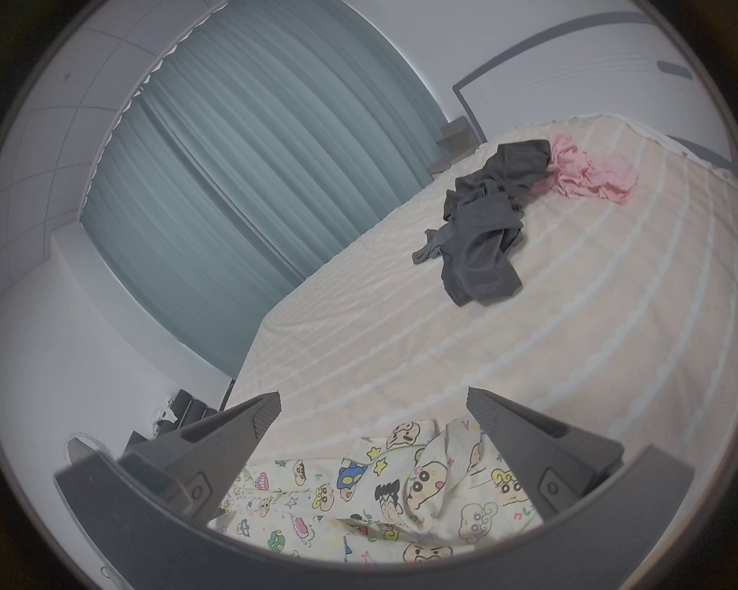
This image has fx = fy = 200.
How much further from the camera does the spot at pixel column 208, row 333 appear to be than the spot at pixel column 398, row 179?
around 36.9 cm
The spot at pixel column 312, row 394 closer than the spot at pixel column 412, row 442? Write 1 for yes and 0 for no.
0
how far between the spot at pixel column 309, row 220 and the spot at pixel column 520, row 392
around 152.3 cm
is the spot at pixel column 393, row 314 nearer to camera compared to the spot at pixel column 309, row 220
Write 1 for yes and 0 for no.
1
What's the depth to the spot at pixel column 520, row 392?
around 18.5 cm
